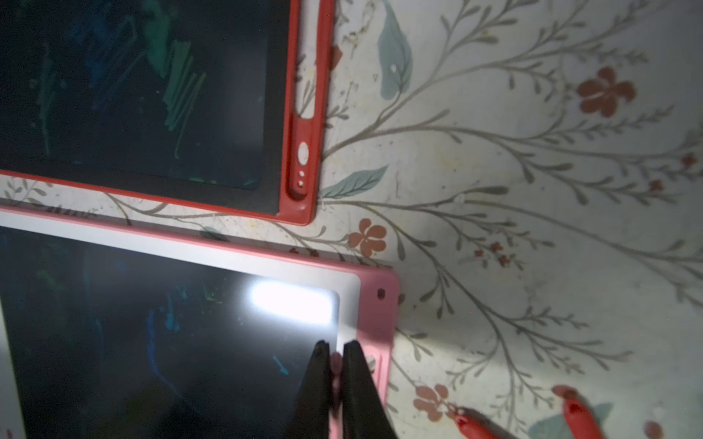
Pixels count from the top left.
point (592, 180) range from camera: 3.3 in
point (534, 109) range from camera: 3.3 in
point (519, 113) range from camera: 3.3 in
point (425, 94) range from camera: 3.6 in
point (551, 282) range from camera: 3.6 in
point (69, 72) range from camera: 4.8 in
